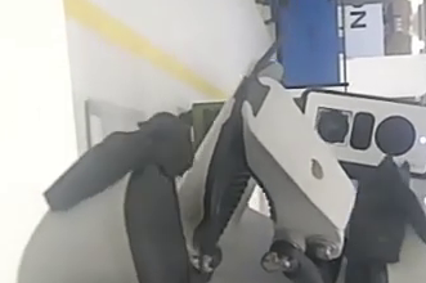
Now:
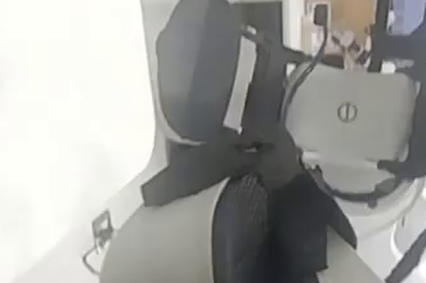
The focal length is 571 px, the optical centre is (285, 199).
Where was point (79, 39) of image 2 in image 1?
[2, 211]
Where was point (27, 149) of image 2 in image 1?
out of view
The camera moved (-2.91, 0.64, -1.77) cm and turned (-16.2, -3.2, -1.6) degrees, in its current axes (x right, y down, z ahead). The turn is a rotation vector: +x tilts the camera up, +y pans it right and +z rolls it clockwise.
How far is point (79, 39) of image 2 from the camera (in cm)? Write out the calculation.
Match in image 1: (2, 211)
Lens distortion: small
With the camera's turn undone = (2, 211) rotated by (16.2, 3.2, 1.6) degrees = (33, 40)
Parallax in x = 33 − 79 = -46 px
Pixels from centre = 33 − 285 = -252 px
Depth = (focal length × move right − pixels from centre × move ahead) / parallax = (571 × (-2.91) − (-252) × (-1.77)) / (-46) = (-1661.61 − 446.04) / (-46) = -2107.65 / (-46) = 45.8 cm
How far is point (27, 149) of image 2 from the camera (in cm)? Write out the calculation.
Match in image 1: out of view, so can't triangulate
Estimated depth ≈ 39.9 cm
